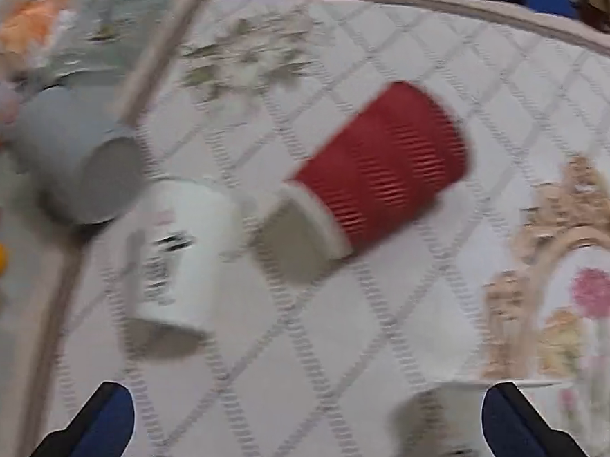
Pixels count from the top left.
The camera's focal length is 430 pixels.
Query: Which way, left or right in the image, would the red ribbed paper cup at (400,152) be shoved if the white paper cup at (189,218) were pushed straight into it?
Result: right
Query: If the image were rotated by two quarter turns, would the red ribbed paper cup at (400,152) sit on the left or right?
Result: left
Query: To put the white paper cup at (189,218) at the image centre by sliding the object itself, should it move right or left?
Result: right
